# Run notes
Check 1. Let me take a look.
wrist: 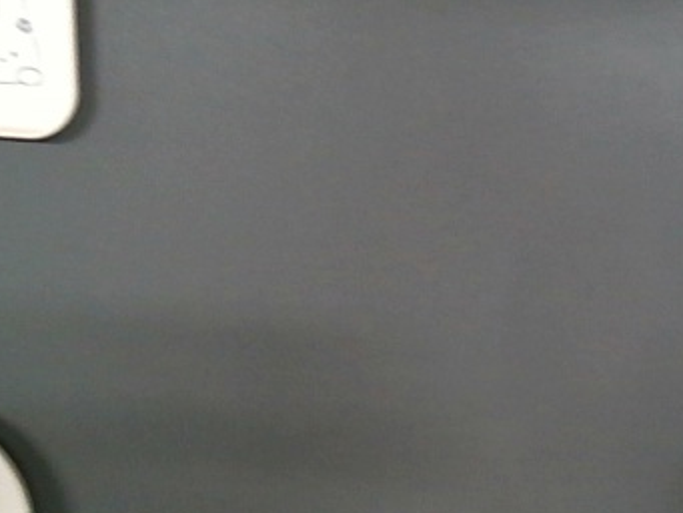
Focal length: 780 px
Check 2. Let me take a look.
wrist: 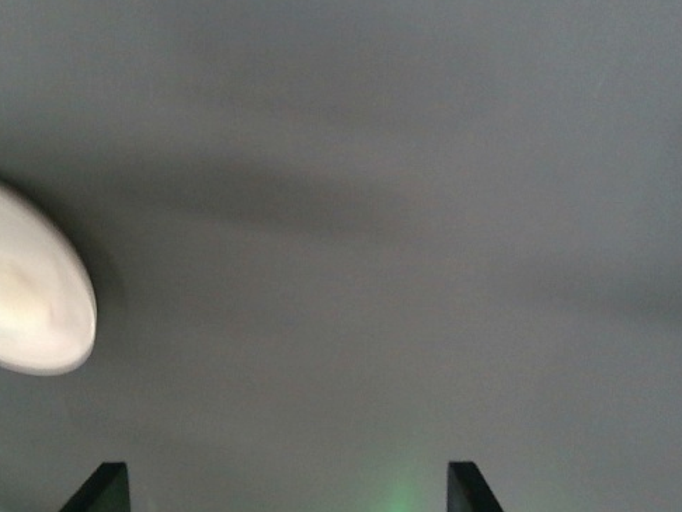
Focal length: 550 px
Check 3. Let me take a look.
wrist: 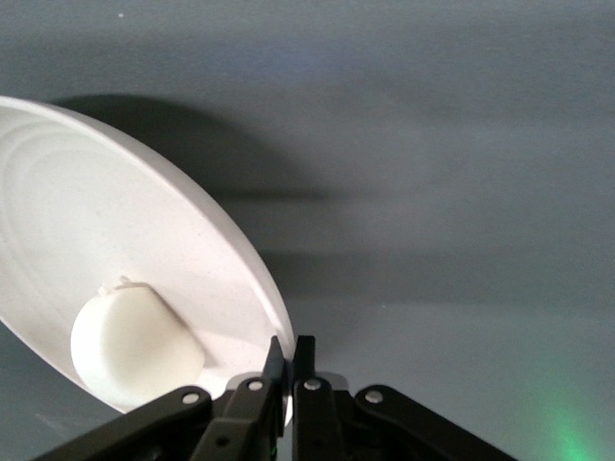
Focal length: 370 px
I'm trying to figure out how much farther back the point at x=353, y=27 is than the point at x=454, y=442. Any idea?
0.038 m
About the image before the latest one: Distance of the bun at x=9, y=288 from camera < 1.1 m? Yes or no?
Yes
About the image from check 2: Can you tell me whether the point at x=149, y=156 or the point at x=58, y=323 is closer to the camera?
The point at x=149, y=156
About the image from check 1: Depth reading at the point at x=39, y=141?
0.584 m
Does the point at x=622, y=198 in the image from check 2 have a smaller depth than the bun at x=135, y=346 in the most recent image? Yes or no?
No
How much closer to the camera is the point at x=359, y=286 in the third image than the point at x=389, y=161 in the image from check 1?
0.328 m
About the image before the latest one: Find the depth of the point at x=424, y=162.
0.315 m
